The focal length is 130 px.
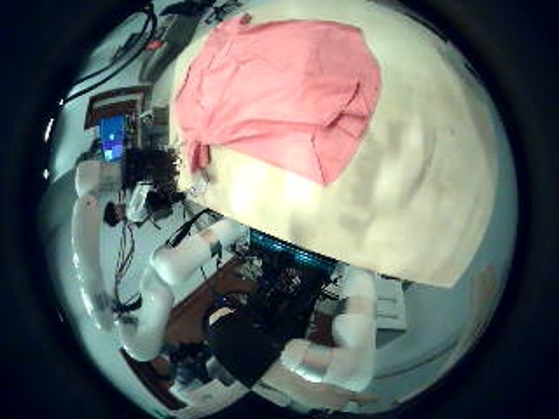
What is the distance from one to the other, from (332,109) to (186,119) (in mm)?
497

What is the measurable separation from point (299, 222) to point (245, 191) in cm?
17.3

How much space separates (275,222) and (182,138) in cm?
50.8

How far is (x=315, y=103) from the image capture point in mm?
183

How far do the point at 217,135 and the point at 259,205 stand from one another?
227 millimetres

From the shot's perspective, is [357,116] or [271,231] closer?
[357,116]

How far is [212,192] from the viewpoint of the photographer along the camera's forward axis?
449 mm

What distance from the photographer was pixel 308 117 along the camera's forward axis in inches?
7.78

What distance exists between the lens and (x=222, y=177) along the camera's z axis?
1.288 ft

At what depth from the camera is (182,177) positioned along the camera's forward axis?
534 millimetres

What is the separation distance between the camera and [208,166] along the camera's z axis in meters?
0.411

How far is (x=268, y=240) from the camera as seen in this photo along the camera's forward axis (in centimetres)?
45.5

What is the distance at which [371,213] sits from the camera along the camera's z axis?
226 mm

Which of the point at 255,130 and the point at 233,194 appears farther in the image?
the point at 233,194

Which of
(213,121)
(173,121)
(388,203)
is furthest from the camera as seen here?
(173,121)

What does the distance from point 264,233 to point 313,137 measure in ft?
1.112

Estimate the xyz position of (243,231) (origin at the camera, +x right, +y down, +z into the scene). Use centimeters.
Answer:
(-11.8, 9.5, 48.0)

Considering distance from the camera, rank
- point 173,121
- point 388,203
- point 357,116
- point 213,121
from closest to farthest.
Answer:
point 357,116 → point 388,203 → point 213,121 → point 173,121

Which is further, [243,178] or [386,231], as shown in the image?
[243,178]

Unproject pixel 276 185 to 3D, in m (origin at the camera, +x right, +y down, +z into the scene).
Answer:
(0.004, -0.048, 0.311)

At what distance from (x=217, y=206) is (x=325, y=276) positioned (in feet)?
1.486

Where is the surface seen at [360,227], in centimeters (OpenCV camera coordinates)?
(18.0, 4.6, 24.5)

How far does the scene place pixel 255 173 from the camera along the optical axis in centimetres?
32.8
